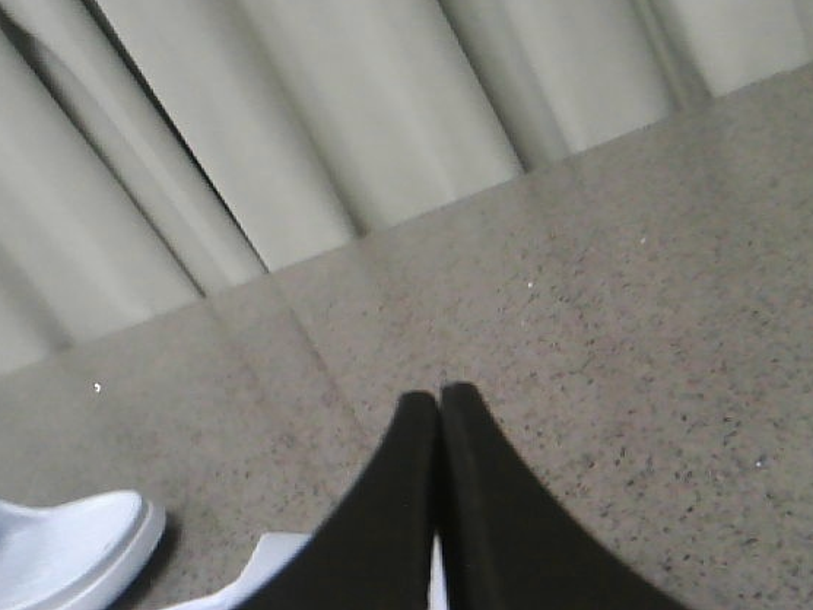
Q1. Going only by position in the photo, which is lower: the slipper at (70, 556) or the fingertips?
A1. The slipper at (70, 556).

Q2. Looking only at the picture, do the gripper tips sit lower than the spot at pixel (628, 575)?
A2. No.

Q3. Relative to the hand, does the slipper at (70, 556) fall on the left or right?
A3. Left.

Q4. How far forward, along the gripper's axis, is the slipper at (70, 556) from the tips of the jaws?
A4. About 18.4 centimeters.

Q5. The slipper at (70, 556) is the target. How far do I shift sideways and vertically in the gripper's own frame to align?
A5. 18.1 centimeters left and 19.8 centimeters down.

